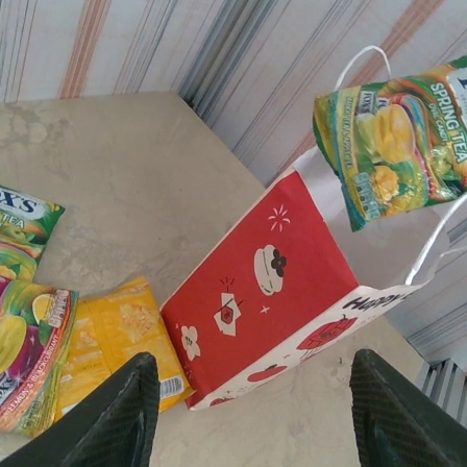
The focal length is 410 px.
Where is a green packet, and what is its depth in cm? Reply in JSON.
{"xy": [402, 146], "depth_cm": 33.1}
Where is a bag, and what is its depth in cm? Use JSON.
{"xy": [291, 281], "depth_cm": 31.2}
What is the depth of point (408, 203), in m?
0.328
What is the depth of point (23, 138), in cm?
54.0
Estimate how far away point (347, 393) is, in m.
0.567
